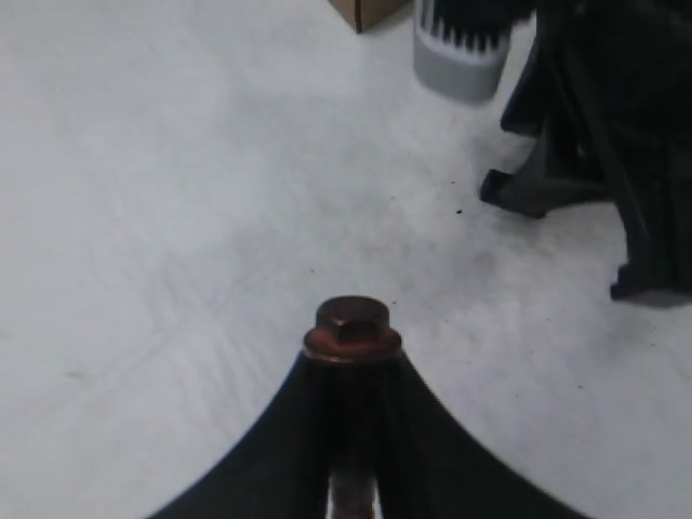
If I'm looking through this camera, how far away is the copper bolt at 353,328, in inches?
4.0
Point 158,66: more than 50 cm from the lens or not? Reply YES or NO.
NO
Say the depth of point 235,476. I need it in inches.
2.8
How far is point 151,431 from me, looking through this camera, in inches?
10.4
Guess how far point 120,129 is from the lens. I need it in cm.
30.7
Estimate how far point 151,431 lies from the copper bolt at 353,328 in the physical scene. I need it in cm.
20.5
